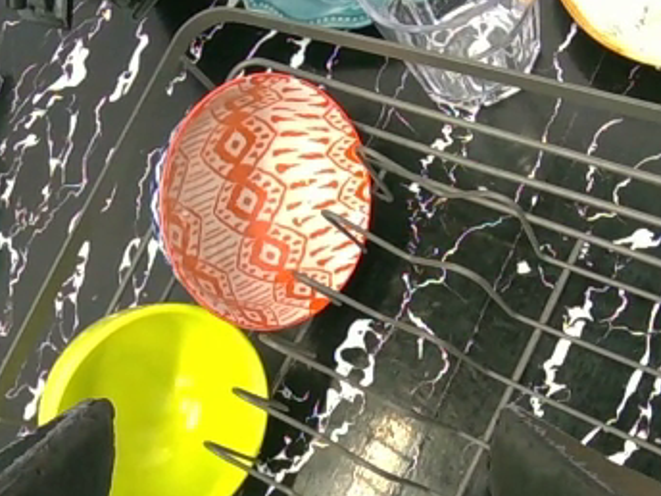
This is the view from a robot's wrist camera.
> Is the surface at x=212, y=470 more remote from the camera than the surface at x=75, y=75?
no
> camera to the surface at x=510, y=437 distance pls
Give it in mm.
about 132 mm
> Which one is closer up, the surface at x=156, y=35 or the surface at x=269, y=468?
the surface at x=269, y=468
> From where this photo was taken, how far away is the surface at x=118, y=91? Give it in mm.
about 531 mm
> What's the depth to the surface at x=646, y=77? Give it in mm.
about 391 mm
